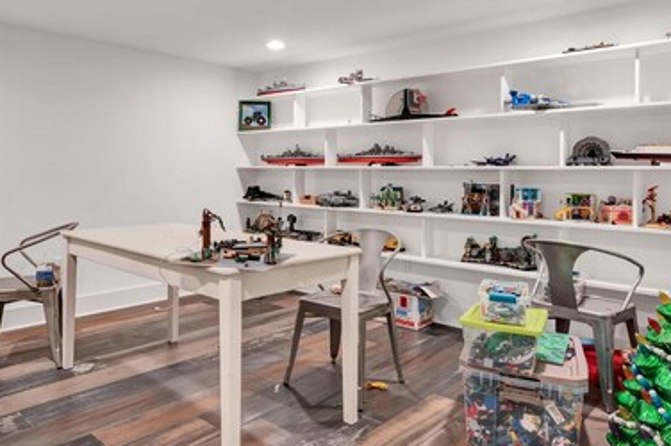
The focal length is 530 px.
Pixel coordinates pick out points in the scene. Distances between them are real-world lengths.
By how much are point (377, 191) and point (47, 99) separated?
293 cm

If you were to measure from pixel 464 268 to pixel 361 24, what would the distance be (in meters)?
2.01

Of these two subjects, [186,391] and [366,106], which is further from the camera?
[366,106]

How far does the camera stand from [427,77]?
431 cm

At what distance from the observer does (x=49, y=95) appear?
397 cm

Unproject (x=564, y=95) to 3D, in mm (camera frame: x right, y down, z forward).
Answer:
(1597, -917, 3868)

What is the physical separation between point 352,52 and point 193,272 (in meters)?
3.25

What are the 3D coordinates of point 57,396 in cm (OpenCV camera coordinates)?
(-151, 94, 283)

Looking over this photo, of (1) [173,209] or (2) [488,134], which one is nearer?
(2) [488,134]

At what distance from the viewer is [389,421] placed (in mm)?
2756

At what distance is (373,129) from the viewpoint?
15.9ft

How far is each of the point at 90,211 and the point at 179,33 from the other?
66.9 inches

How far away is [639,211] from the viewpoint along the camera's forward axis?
356 centimetres

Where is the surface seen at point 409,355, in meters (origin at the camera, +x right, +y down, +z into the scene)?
(0.47, 0.87, 3.71)

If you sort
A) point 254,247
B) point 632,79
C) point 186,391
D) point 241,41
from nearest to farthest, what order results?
point 254,247 < point 186,391 < point 632,79 < point 241,41

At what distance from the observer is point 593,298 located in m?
3.39

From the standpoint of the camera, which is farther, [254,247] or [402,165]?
[402,165]

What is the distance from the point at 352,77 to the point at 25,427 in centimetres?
346

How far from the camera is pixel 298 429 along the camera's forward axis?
2629 mm

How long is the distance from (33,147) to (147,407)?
240 cm

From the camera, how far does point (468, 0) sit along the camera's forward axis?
3.47 metres

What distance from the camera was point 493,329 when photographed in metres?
2.33

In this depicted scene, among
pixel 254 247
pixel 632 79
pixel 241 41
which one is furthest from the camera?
pixel 241 41
